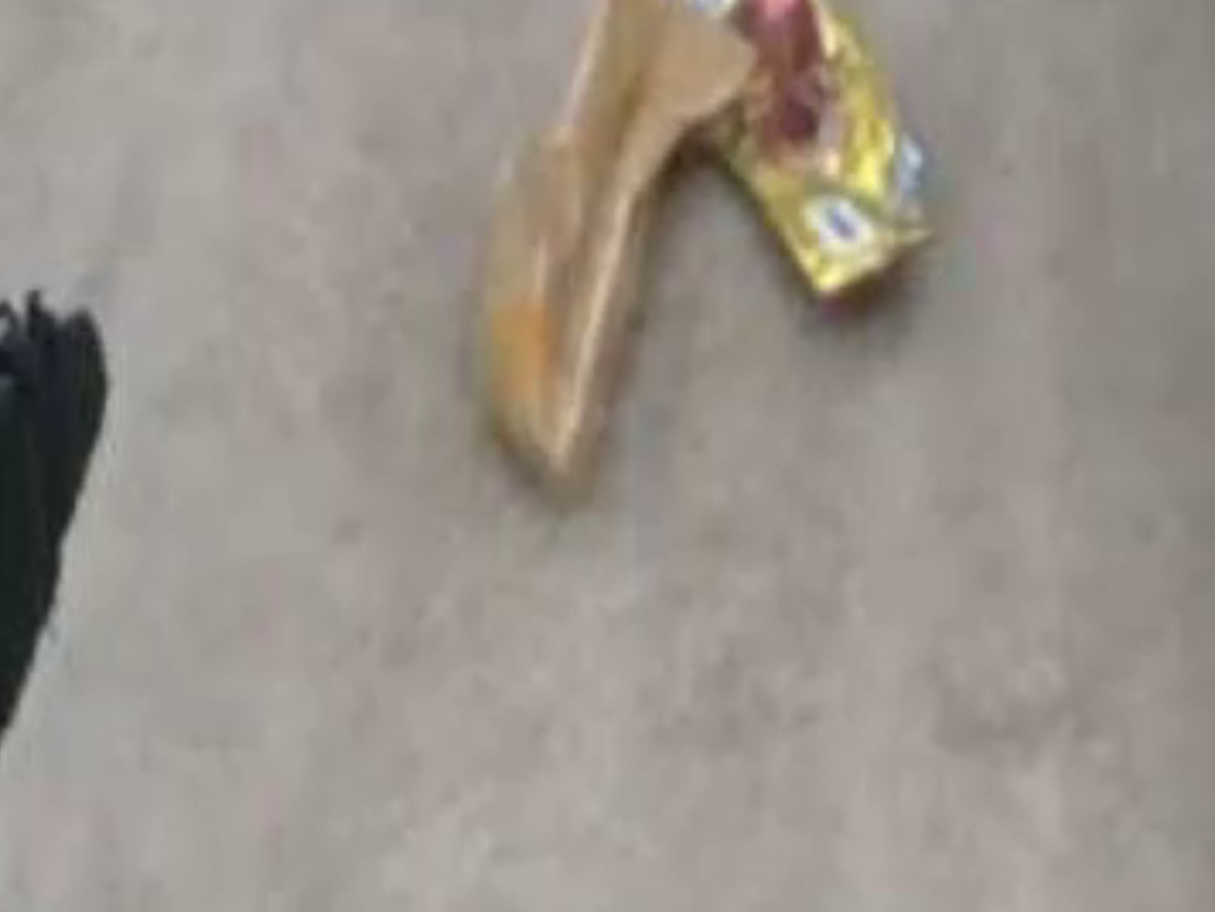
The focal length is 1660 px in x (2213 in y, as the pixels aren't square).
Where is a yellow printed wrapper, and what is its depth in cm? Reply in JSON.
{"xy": [813, 138], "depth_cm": 68.6}
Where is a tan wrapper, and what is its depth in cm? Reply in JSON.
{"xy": [667, 70], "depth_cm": 67.5}
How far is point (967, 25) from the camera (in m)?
0.74
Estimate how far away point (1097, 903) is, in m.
0.51
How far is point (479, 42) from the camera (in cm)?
75.9
